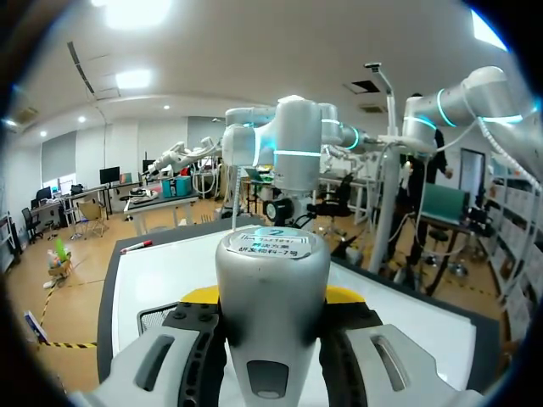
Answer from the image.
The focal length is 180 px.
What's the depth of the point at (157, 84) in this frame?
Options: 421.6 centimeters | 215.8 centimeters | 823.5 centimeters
215.8 centimeters
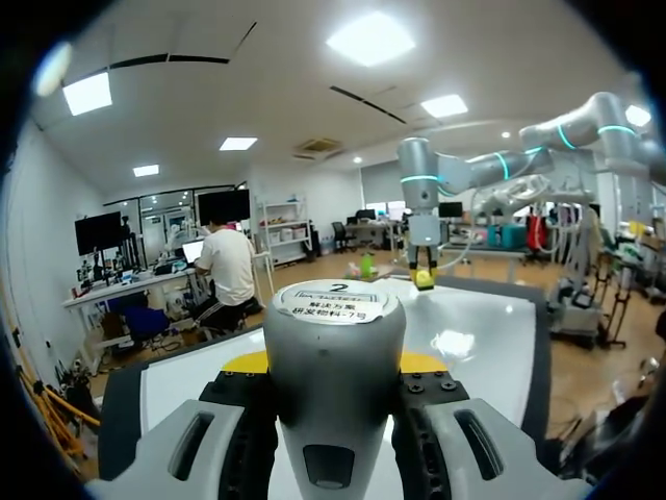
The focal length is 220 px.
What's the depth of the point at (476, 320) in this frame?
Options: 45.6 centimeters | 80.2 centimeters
45.6 centimeters
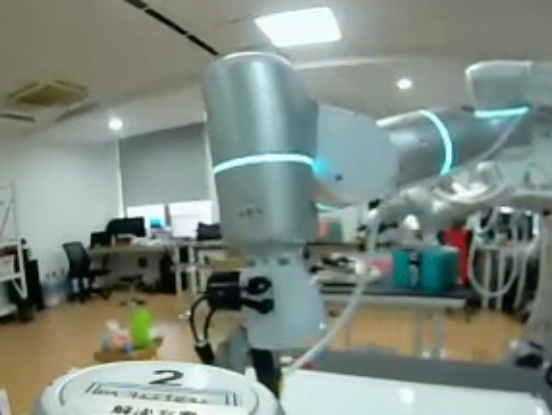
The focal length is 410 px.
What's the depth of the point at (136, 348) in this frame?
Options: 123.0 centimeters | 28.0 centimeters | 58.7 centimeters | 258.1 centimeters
258.1 centimeters
